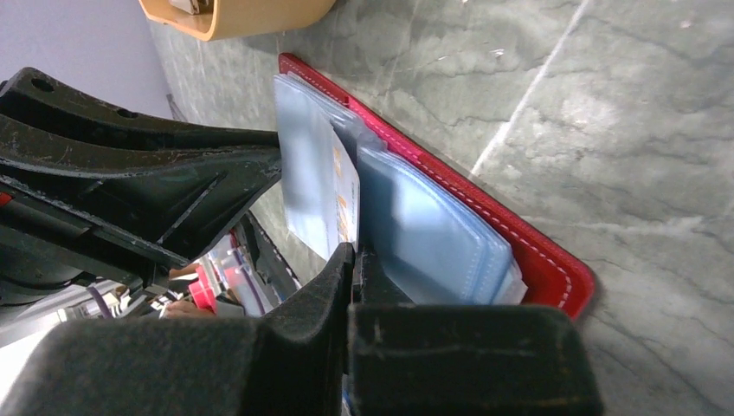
### Where along the depth axis is the point at x=90, y=234, counting from the camera in m?
In this image, the depth of the point at x=90, y=234 is roughly 0.176 metres.

### Pick the nearer of the point at x=66, y=127 and the point at x=602, y=280.
Of the point at x=66, y=127 and the point at x=602, y=280, nearest the camera position is the point at x=602, y=280.

### Looking at this photo, is the point at x=180, y=285 or the point at x=324, y=107 farther from where the picture was taken?
Between the point at x=324, y=107 and the point at x=180, y=285, the one that lies farther from the camera is the point at x=180, y=285.

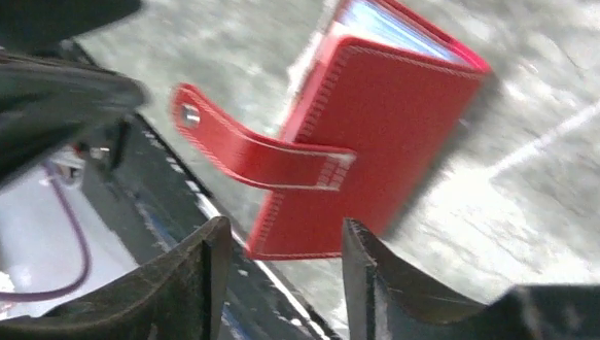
### Where along the depth axis is the point at x=331, y=127, counting from the camera in m?
In this image, the depth of the point at x=331, y=127 is roughly 0.169 metres.

### Pick the nearer of the point at x=280, y=107 and the point at x=63, y=221.
Of the point at x=280, y=107 and the point at x=63, y=221, nearest the camera position is the point at x=280, y=107.

### Looking at this photo, is the point at x=160, y=295 or the point at x=552, y=89 farther from where the picture was taken?
Between the point at x=552, y=89 and the point at x=160, y=295, the one that lies farther from the camera is the point at x=552, y=89.

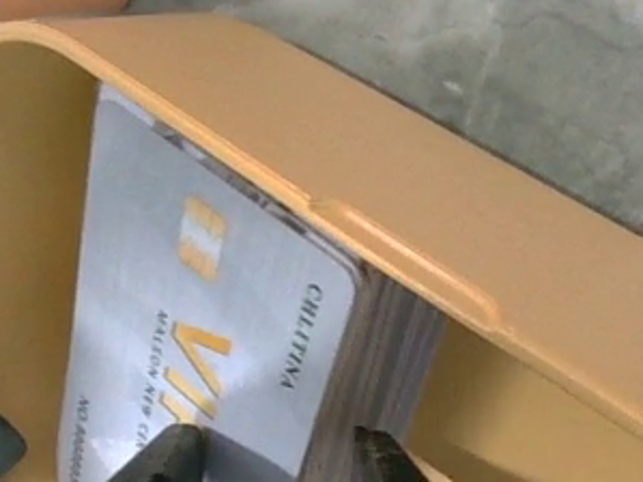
### Where along the depth axis is the point at x=164, y=52, counting from the camera in m?
In this image, the depth of the point at x=164, y=52 is roughly 0.133 metres.

### Pick the nearer of the point at x=125, y=351 and the point at x=551, y=164.
Of the point at x=125, y=351 and the point at x=551, y=164, nearest the camera position is the point at x=551, y=164.

